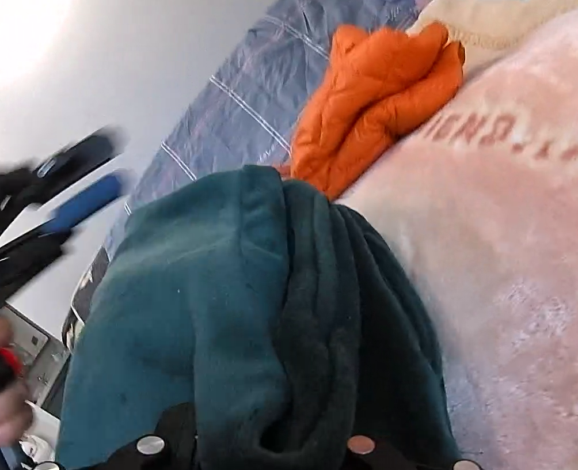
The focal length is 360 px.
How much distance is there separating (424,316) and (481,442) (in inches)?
2.53

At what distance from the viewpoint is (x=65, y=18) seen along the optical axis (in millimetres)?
1104

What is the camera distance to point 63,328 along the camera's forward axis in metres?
1.606

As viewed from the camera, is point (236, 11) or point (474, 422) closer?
point (474, 422)

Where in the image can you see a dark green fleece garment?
(263,329)

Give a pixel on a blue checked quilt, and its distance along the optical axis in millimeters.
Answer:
[263,81], 1087 millimeters

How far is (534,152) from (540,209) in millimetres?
37

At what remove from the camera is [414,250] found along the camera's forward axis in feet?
0.720

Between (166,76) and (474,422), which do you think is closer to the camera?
(474,422)

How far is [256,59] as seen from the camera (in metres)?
1.092

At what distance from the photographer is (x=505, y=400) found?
0.109 metres

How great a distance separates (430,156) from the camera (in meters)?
0.257

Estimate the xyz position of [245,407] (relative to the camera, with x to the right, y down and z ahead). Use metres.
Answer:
(-0.010, 0.042, 0.080)

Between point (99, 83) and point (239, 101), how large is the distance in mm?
654

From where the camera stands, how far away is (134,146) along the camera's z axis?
1330mm

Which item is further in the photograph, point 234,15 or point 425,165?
point 234,15

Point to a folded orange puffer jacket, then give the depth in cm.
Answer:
(372, 98), 32.9 cm

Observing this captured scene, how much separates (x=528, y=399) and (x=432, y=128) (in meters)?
0.236

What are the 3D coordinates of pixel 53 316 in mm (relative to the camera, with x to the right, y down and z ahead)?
(-1361, 429, 1685)

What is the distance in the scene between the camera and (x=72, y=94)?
4.093 feet
